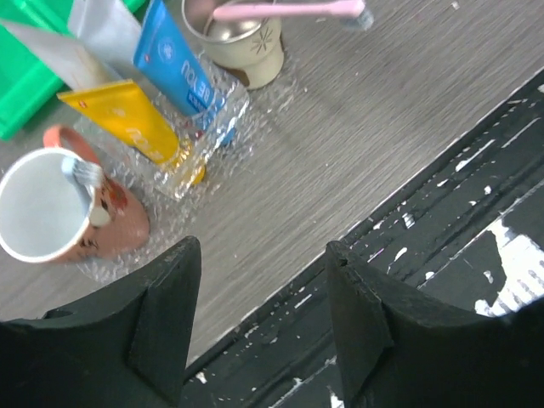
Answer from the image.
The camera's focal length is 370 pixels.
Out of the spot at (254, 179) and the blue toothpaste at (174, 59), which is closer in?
the blue toothpaste at (174, 59)
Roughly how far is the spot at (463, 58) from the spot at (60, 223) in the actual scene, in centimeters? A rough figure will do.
38 cm
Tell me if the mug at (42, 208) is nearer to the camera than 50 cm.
yes
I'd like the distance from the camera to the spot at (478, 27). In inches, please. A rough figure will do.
13 in
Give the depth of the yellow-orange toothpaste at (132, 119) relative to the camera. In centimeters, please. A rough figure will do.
23 cm
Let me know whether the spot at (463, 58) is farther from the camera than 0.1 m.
yes
